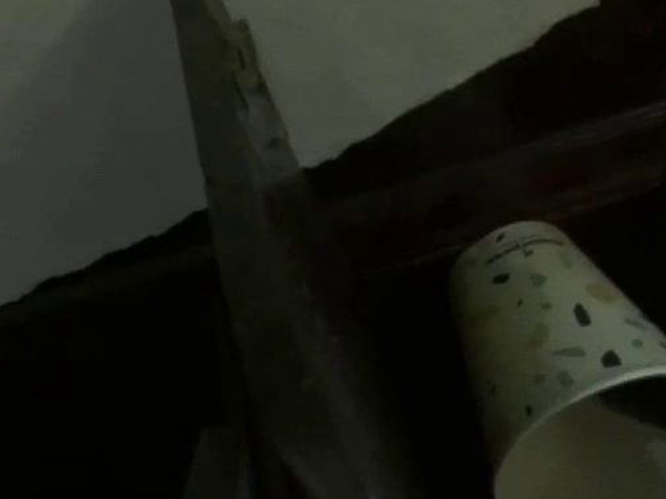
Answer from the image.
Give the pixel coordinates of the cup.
x=566, y=328

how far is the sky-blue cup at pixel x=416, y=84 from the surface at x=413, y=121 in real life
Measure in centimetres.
I can't find the sky-blue cup in this picture.

